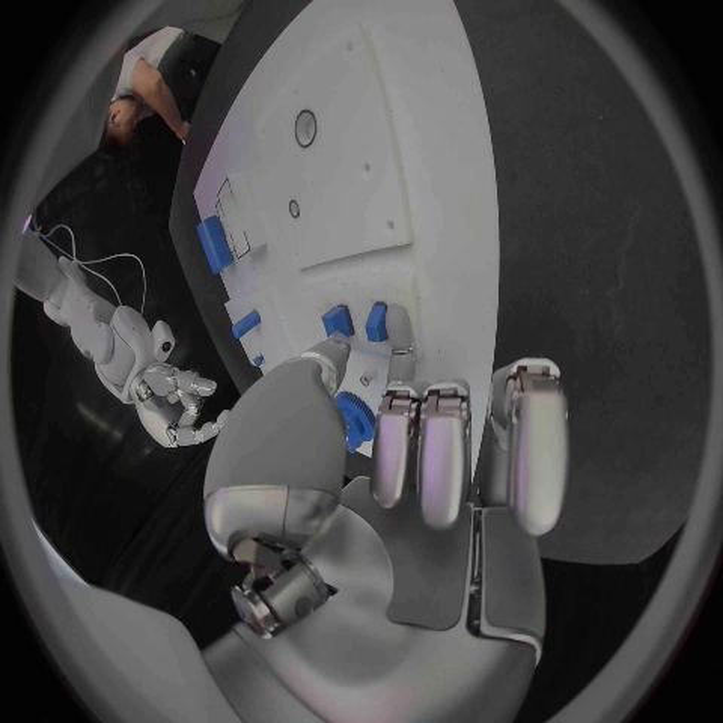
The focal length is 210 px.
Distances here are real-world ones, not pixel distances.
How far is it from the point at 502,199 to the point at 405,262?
0.064 metres

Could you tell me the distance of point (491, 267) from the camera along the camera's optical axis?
3.66 inches

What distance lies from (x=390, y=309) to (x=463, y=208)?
0.064 metres

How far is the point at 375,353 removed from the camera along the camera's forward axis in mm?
163

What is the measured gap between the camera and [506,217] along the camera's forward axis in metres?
0.080

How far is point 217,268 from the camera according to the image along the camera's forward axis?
0.709 feet

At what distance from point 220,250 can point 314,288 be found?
0.166 metres

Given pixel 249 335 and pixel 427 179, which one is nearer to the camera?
pixel 427 179

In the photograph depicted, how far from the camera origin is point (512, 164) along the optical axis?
6.5cm

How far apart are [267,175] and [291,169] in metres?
0.039

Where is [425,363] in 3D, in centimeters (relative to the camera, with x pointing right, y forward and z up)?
(4.5, 14.9, 0.0)

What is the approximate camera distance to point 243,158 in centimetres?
14.0

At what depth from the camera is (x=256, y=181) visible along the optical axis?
0.482 ft

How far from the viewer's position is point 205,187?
0.193m

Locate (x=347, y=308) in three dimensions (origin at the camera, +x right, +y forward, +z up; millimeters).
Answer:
(-14, 154, 34)

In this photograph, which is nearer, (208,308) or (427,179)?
(427,179)

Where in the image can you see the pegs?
(377,324)

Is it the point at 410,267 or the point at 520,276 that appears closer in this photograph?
the point at 520,276
